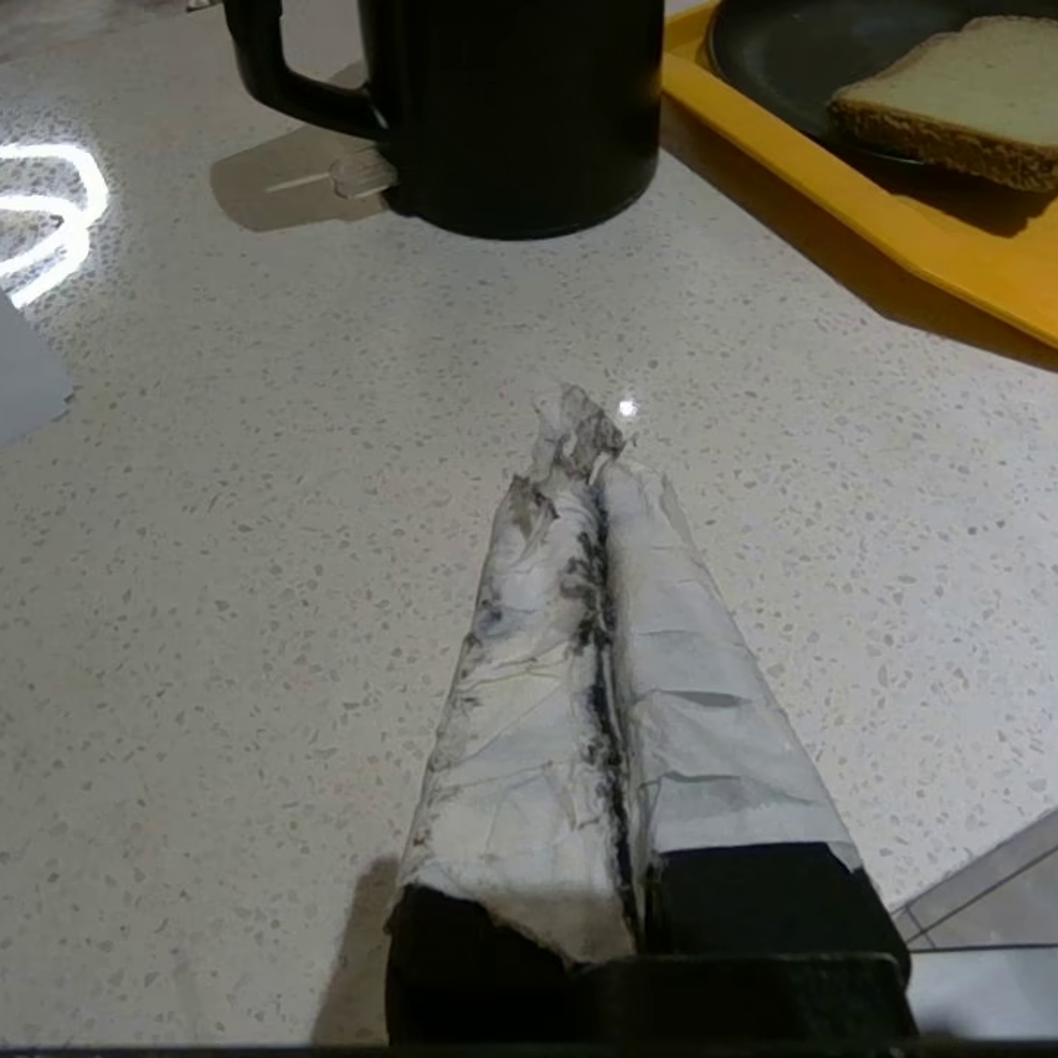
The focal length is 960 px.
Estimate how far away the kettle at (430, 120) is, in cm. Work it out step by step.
True size ≈ 16.2 cm
Endpoints: (300, 120), (659, 120)
Size in the image = 659 − 300 = 359 px
Distance = focal length × true size / size in the image = 960 × 16.2 / 359 = 43.3 cm
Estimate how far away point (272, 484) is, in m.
0.375
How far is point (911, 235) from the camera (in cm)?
39.6
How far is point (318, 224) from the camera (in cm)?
47.3
